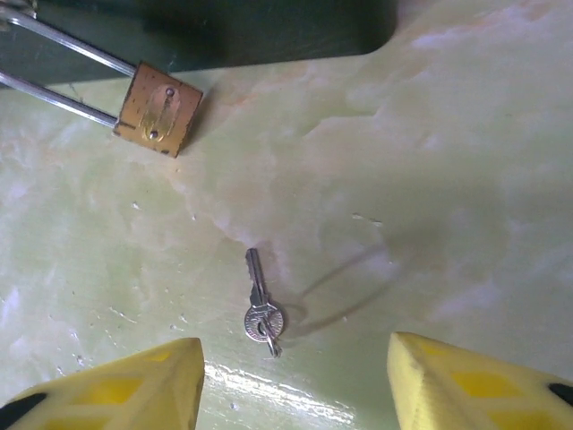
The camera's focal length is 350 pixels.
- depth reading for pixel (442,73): 0.118 m
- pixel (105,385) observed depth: 0.071 m
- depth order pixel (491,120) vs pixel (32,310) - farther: pixel (32,310)
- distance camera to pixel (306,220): 0.129 m
